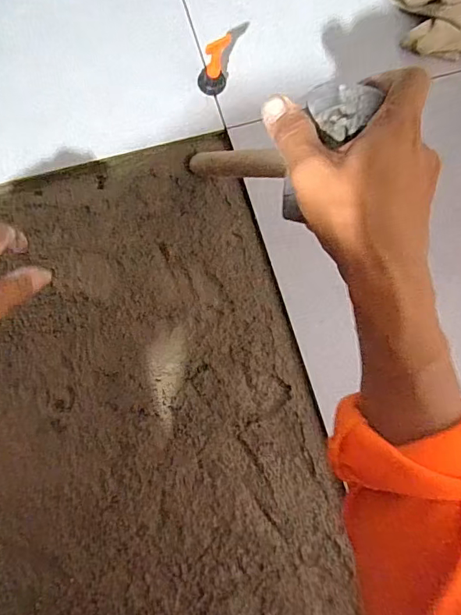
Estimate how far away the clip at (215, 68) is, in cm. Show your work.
Edge pixels: (222, 36), (215, 96)
True size ~ 6.9 cm
Size in the image = sqrt((222 - 215)**2 + (96 - 36)**2) = 60 px
Focal length ~ 460 px
Depth = focal length * true size / size in the image = 460 * 6.9 / 60 = 52.9 cm
